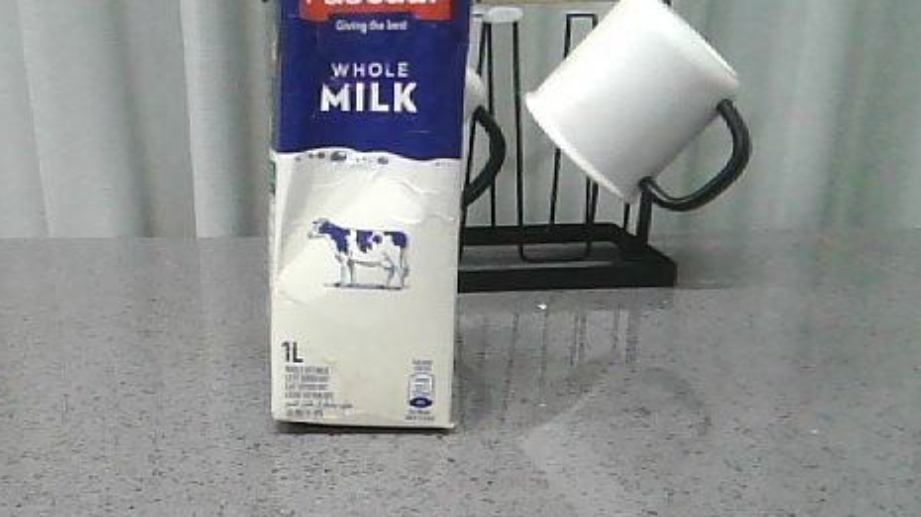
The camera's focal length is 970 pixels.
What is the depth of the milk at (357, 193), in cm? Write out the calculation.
Actual span ≈ 7.0 cm
Endpoints: (273, 189), (459, 198)
Span in the image = sqrt((459 - 273)^2 + (198 - 189)^2) = 186 px
Depth = focal length * actual span / span in the image = 970 * 7.0 / 186 = 36.5 cm
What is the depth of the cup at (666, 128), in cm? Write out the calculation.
Actual span ≈ 11.5 cm
Endpoints: (581, 43), (725, 187)
Span in the image = sqrt((725 - 581)^2 + (187 - 43)^2) = 204 px
Depth = focal length * actual span / span in the image = 970 * 11.5 / 204 = 54.7 cm
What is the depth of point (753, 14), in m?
0.730
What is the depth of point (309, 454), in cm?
38.6
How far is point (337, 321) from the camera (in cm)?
38.2
